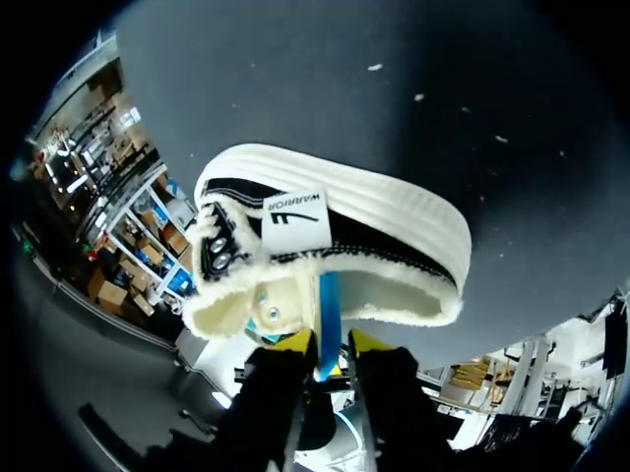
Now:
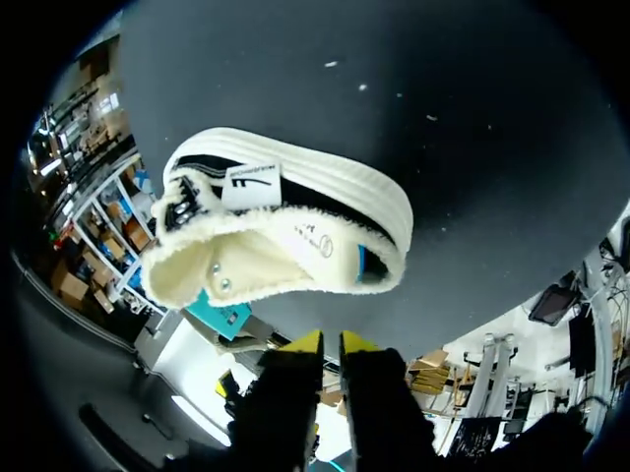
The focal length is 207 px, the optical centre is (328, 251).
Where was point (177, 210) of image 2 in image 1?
[213, 249]
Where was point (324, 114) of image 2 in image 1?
[370, 129]
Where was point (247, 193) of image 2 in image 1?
[291, 232]
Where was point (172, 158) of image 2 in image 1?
[201, 180]
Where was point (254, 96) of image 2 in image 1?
[282, 110]
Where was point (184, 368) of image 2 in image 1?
[226, 365]
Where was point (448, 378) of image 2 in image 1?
[488, 372]
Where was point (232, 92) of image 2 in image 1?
[256, 106]
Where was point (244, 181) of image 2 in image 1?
[286, 216]
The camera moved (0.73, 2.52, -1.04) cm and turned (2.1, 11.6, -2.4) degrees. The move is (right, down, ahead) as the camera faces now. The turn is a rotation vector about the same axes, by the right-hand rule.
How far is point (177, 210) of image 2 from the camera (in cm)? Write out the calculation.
Same point in image 1: (213, 249)
Lens distortion: too large to triangulate
Estimated depth ≈ 10.6 cm
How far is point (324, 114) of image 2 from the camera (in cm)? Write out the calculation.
Same point in image 1: (370, 129)
Lens distortion: too large to triangulate
Estimated depth ≈ 10.4 cm
